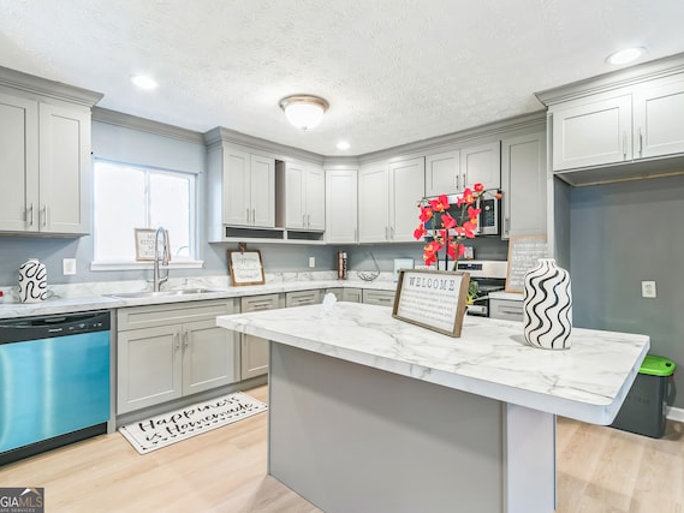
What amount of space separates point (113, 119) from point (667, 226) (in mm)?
4423

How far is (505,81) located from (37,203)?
3300mm

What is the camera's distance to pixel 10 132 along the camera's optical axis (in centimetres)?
256

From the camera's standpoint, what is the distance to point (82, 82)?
2.68 m

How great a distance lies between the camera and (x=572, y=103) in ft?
8.83

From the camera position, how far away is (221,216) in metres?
3.70

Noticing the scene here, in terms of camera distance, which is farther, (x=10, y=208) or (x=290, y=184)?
(x=290, y=184)

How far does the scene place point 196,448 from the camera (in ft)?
8.19

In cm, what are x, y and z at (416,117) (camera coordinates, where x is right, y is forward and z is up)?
(65, 335, 122)

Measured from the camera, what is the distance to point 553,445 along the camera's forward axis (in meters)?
1.64

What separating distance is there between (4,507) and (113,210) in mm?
2168

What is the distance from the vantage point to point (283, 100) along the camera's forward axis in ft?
9.67

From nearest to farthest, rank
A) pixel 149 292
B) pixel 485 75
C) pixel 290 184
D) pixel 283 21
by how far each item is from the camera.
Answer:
1. pixel 283 21
2. pixel 485 75
3. pixel 149 292
4. pixel 290 184

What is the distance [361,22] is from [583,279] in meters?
2.62

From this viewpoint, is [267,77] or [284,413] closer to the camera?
[284,413]

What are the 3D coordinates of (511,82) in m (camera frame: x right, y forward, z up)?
(1.18, 2.64, 1.21)

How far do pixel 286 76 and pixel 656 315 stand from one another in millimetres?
3205

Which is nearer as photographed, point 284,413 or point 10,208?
point 284,413

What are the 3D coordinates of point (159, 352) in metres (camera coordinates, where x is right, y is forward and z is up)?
(-1.38, 2.95, -0.73)

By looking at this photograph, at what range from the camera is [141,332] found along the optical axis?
9.36 feet

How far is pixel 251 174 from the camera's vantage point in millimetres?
3907

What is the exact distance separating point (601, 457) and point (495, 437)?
5.47ft

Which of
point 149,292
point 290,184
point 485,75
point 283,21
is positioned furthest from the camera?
point 290,184
